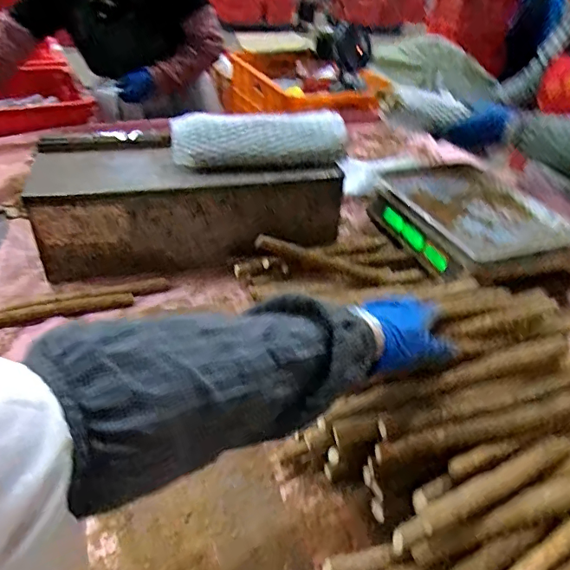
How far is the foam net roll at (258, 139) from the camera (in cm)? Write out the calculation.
Opposite edges: (170, 141), (347, 137)
Real size: about 30.3 cm
Apparent size = sqrt((347 - 170)^2 + (141 - 137)^2) = 177 px
Focal length: about 490 px
Distance from the camera = focal length * real size / apparent size = 490 * 30.3 / 177 = 83.9 cm
